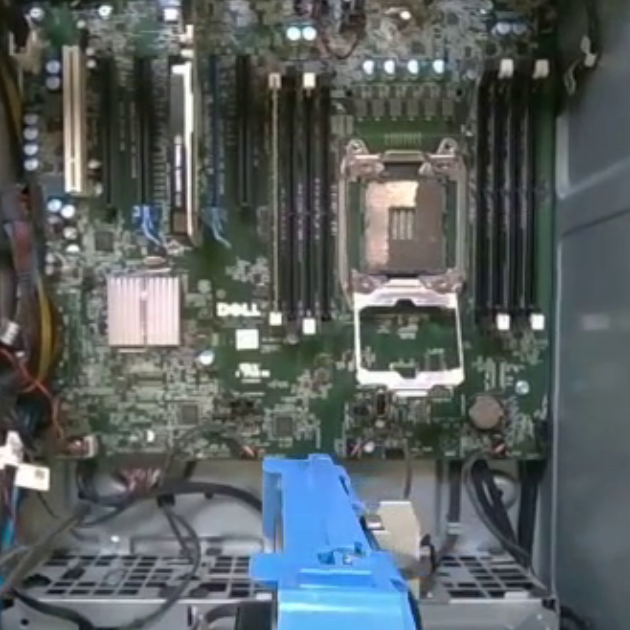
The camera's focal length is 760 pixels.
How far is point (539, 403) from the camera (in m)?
0.475
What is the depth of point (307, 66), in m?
0.454
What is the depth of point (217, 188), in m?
0.462
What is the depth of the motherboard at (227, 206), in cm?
46.4
